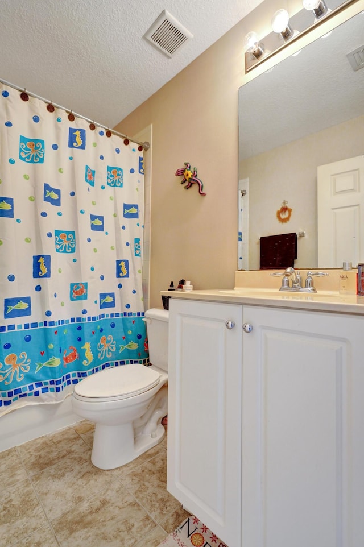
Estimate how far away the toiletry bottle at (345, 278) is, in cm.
95.1
